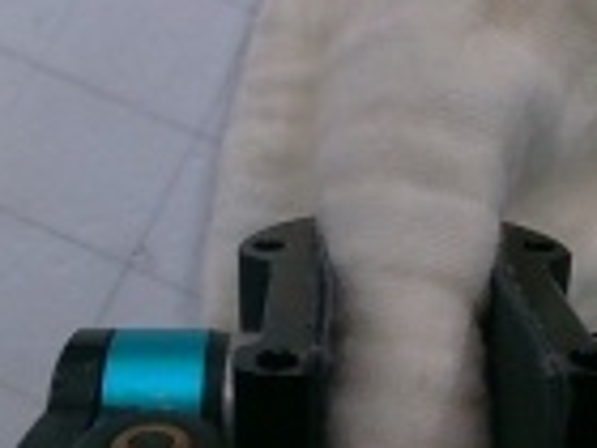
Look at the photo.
farther from camera: the spot at pixel (547, 164) or the spot at pixel (189, 61)?
A) the spot at pixel (547, 164)
B) the spot at pixel (189, 61)

B)

farther from camera: the spot at pixel (2, 309) or the spot at pixel (530, 266)?
A) the spot at pixel (530, 266)
B) the spot at pixel (2, 309)

B)

farther from camera: the spot at pixel (539, 185) or the spot at pixel (83, 113)?
A) the spot at pixel (539, 185)
B) the spot at pixel (83, 113)

B)

What distance separates the spot at pixel (2, 309) from the spot at pixel (530, 266)?
A) 6.6 centimetres
B) 12.0 centimetres
C) 3.7 centimetres
D) 2.0 centimetres

A)

depth from camera for the spot at pixel (377, 270)
A) 8.3 centimetres
B) 17.3 centimetres
C) 4.0 centimetres
D) 36.2 centimetres

A)

